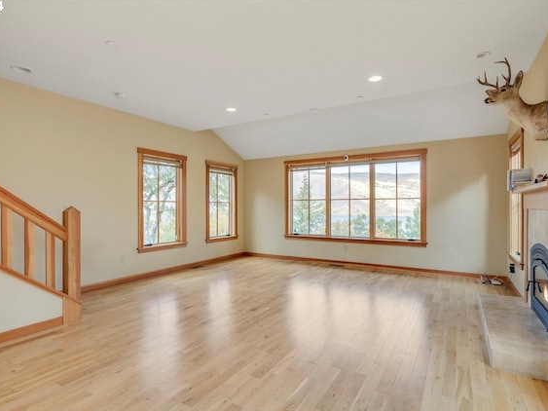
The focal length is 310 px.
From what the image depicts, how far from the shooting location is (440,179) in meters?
5.66

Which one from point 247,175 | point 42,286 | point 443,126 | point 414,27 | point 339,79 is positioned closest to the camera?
point 414,27

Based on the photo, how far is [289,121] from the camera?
19.7 feet

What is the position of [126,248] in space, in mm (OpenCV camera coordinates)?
(-2426, 710, 5106)

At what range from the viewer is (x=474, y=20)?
99.4 inches

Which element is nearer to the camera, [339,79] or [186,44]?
[186,44]

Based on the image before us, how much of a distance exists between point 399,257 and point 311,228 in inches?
77.0

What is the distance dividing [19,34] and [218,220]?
4.90 metres

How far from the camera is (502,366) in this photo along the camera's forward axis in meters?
2.41

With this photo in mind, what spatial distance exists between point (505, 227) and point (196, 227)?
552cm

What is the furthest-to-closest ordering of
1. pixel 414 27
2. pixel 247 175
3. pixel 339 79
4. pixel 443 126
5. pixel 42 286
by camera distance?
pixel 247 175 > pixel 443 126 > pixel 339 79 > pixel 42 286 > pixel 414 27

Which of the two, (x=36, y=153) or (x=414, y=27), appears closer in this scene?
(x=414, y=27)

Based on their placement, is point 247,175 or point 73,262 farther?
point 247,175

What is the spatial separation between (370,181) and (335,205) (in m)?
0.92

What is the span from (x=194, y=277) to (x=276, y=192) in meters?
2.92

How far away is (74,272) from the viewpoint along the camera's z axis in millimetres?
3454

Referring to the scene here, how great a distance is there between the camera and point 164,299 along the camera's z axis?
420 cm

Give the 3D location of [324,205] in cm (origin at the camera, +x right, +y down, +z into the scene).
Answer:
(112, 1, 695)

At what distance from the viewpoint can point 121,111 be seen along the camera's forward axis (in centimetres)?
503

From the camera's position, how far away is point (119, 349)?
9.06 ft

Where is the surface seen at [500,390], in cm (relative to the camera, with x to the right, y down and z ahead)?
(156, 127, 216)

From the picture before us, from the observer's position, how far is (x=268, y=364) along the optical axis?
2.51 meters

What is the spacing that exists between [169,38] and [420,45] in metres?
2.28
